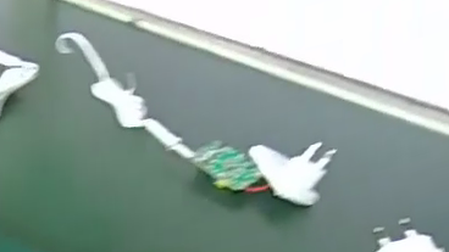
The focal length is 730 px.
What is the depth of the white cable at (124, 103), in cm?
66.6
